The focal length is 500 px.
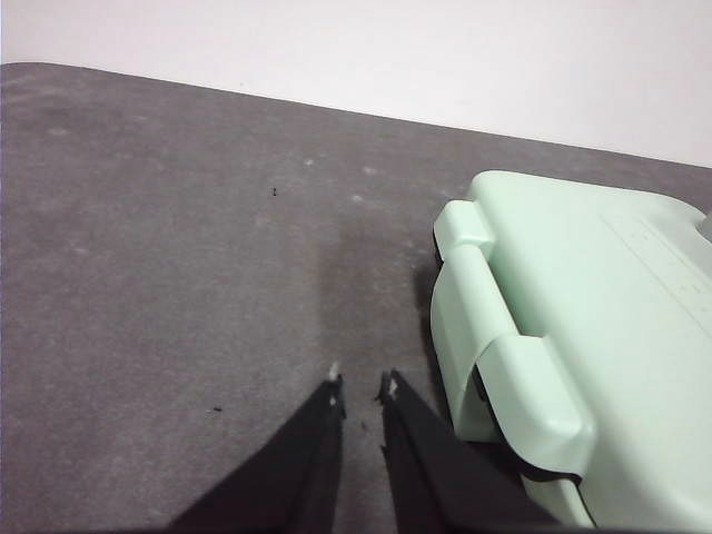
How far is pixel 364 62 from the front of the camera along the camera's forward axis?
65.9 cm

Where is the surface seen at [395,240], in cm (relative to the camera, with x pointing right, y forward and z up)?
(2.6, 42.0, 2.2)

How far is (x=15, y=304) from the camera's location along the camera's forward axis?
28.6 centimetres

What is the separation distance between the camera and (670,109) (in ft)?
2.36

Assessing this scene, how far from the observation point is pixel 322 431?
0.09 meters

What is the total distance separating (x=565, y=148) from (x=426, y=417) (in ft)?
2.32

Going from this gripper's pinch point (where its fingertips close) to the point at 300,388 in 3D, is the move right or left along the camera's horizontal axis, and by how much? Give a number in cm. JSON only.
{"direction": "left", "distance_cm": 3.5}

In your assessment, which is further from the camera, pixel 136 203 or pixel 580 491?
pixel 136 203

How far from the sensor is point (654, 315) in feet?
0.73

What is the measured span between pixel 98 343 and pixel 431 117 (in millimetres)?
554

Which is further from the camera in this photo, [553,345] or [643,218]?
[643,218]

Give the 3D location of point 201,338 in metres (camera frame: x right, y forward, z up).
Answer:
(-0.093, 0.289, -0.041)

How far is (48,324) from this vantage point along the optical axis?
0.28 meters

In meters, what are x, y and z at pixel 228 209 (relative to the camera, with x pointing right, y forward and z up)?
(-0.111, 0.415, 0.047)

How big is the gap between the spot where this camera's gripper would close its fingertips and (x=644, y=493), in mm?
99

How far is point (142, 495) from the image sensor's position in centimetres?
21.0

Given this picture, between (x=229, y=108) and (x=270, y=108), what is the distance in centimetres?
5.3

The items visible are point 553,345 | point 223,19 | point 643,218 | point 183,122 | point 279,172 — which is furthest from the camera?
point 223,19

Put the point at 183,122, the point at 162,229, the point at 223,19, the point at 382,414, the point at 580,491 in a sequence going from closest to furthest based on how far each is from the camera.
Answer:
the point at 580,491, the point at 382,414, the point at 162,229, the point at 183,122, the point at 223,19

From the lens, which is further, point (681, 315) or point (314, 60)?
point (314, 60)

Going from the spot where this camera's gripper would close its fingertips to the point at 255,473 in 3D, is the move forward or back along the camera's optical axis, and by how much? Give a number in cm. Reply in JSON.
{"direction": "back", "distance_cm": 4.5}

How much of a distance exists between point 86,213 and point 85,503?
236 millimetres

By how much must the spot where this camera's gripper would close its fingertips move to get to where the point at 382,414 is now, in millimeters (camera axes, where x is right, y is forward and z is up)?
(8, 144, -48)

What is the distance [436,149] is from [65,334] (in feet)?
1.54

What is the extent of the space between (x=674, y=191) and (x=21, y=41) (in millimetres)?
833

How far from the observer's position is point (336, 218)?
1.423ft

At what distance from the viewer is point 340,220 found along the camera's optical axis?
1.420 ft
